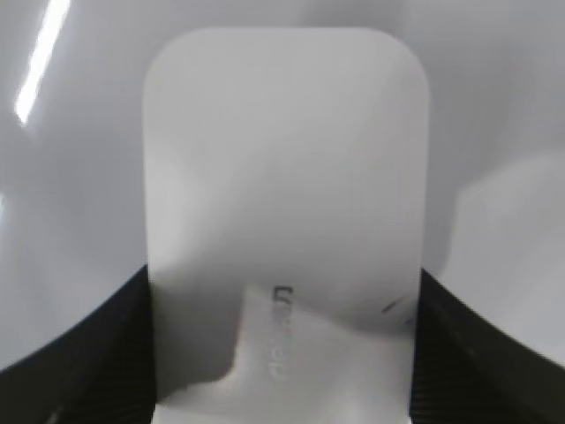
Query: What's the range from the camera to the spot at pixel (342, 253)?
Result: 0.095m.
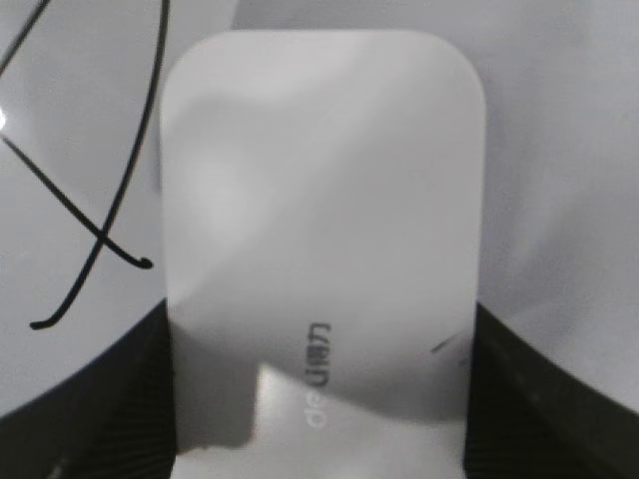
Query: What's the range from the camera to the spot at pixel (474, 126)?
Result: 0.091m.
